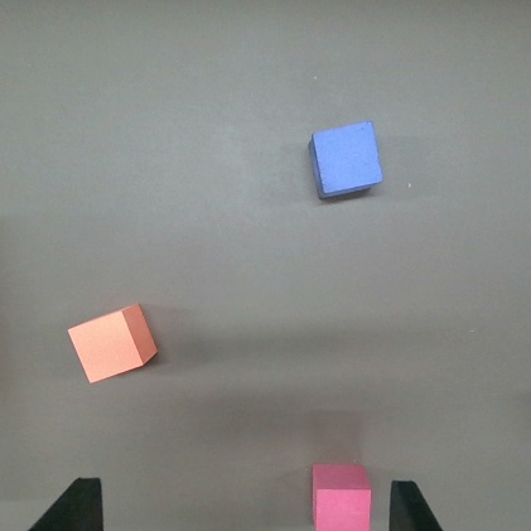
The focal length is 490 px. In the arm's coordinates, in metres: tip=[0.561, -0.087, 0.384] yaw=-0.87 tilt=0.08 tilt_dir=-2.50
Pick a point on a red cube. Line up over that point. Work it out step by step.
Red cube: at (341, 500)
Spot straight below the gripper: (271, 302)
Error right in the image ≈ 0.072 m
Error up in the image ≈ -0.203 m
Image right, in the arm's axes = (cos(yaw), sin(yaw)) = (cos(-0.87), sin(-0.87)) = (0.645, -0.764)
Image up, in the arm's axes = (-sin(yaw), cos(yaw)) = (0.764, 0.645)
Move = error right × image right + error up × image up = 0.072 × (0.645, -0.764) + (-0.203) × (0.764, 0.645) = (-0.109, -0.186) m
Target = tip + move = (0.561, -0.087) + (-0.109, -0.186) = (0.452, -0.273) m
Length of the move = √((-0.109)² + (-0.186)²) = 0.216 m
Already lined up (within 0.02 m)? 0.216 ≥ 0.02, so no
